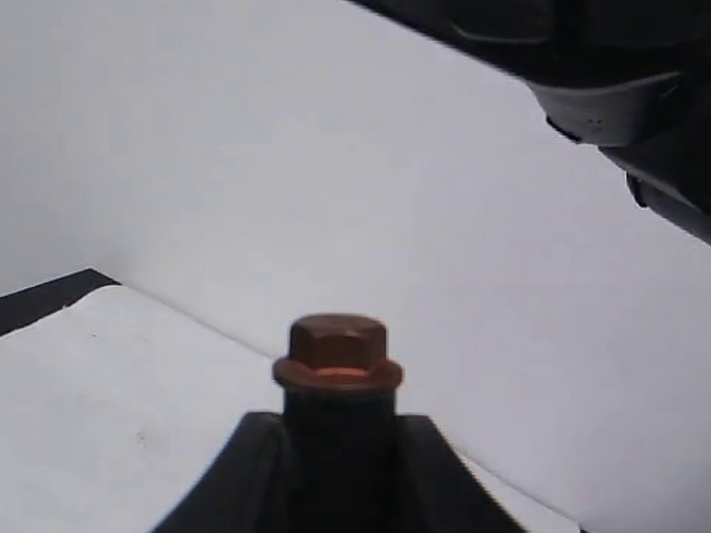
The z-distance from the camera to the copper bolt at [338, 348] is 10 centimeters.
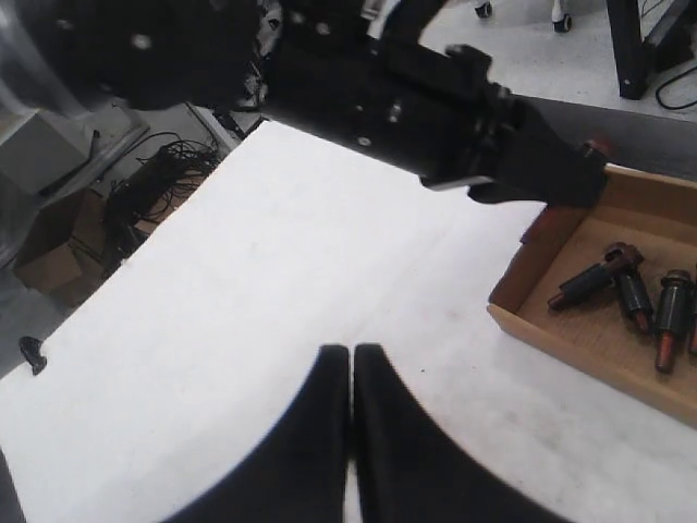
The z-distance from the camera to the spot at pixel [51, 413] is 62 centimeters.
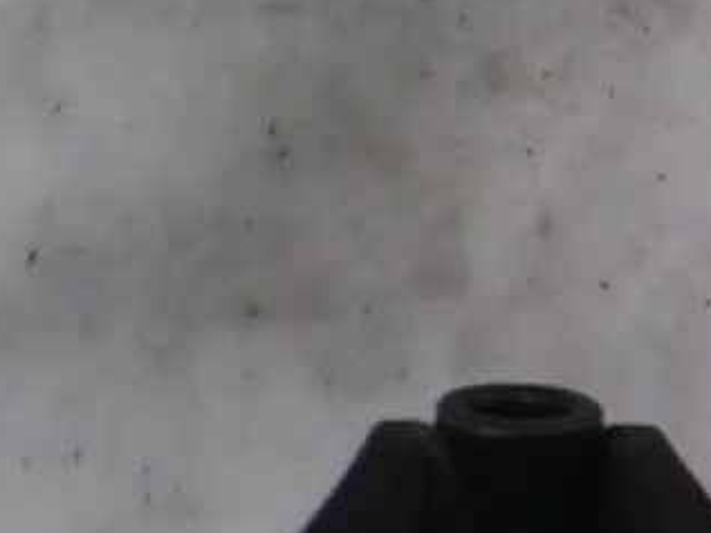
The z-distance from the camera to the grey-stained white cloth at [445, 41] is 16 centimeters.
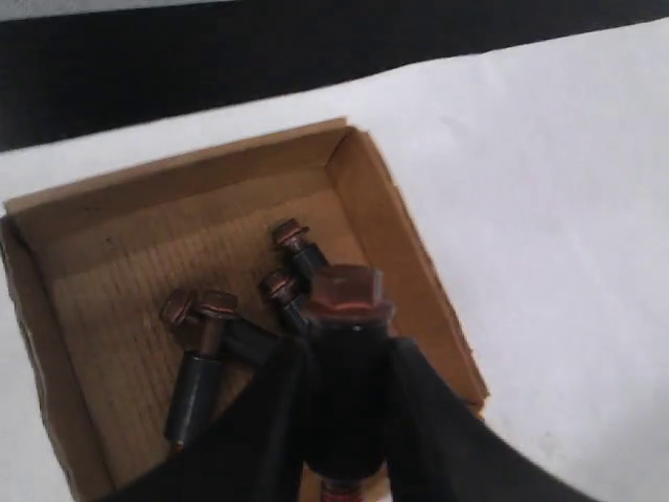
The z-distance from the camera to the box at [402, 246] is 24 centimeters.
